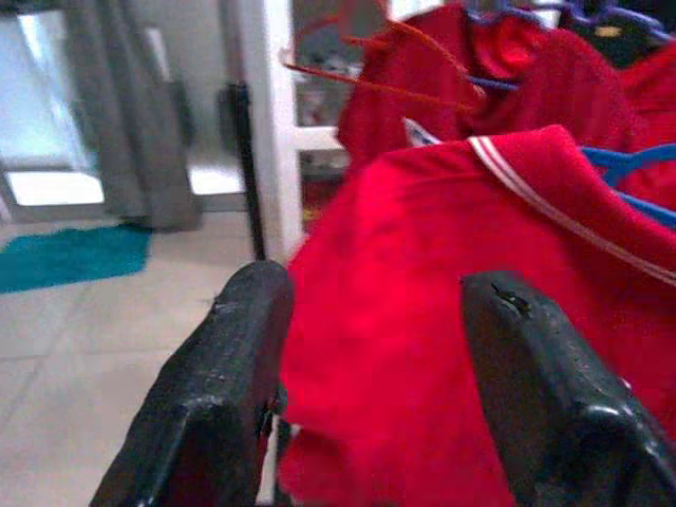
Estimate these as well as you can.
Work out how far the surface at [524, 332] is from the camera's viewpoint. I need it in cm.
7.1 centimeters.
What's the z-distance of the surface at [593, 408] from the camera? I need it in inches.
2.3 inches.
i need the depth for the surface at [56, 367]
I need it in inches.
41.5 inches.
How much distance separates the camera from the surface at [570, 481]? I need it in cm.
6.3 centimeters.
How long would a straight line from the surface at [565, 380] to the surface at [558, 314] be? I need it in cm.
1.4 centimeters.
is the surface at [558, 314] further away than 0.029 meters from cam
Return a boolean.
True
